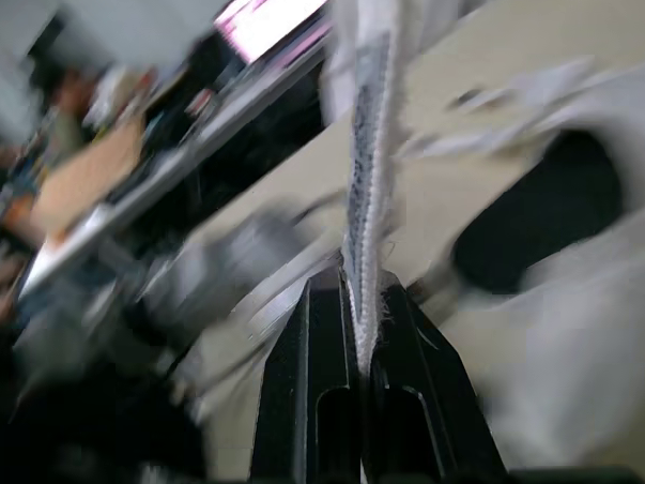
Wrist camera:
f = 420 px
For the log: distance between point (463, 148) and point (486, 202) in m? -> 0.081 m.
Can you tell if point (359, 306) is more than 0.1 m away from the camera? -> No.
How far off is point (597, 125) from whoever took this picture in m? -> 0.246 m.
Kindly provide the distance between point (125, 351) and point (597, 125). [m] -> 0.377 m.
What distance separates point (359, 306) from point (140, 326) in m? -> 0.320 m.
